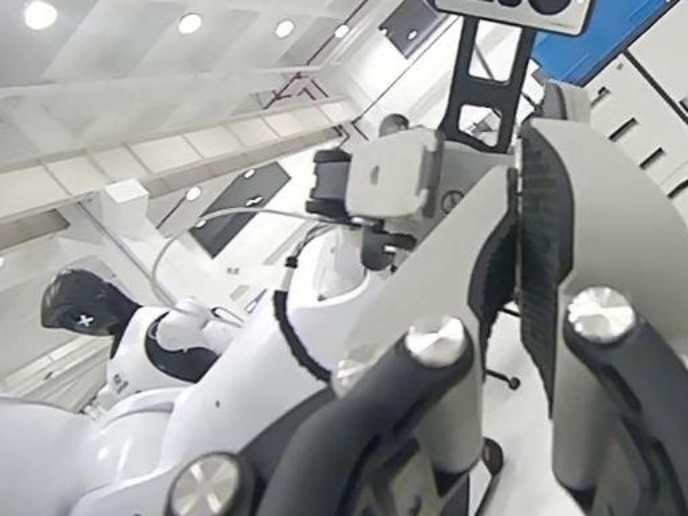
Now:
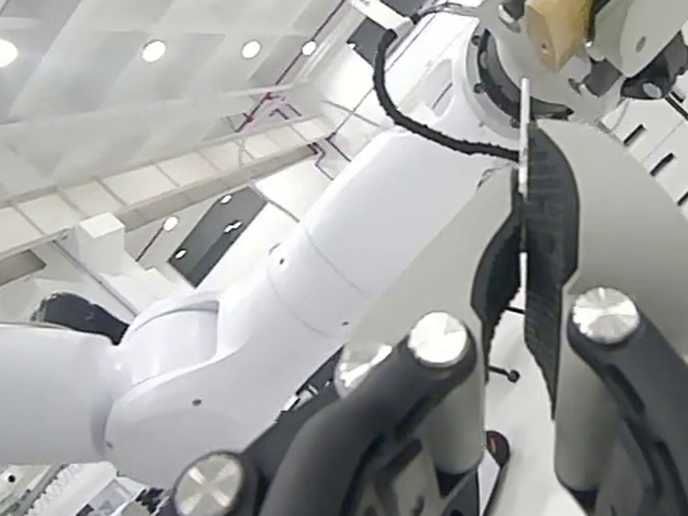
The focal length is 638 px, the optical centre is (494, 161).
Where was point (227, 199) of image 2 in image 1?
[250, 173]
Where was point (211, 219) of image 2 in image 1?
[233, 192]
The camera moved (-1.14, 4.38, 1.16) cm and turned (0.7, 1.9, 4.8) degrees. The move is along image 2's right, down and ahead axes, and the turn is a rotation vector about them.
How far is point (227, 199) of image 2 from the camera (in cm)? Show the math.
Match in image 1: (250, 173)
Lens distortion: too large to triangulate
Depth ≈ 609.7 cm
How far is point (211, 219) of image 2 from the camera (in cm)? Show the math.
Match in image 1: (233, 192)
Lens distortion: too large to triangulate
Depth ≈ 608.5 cm
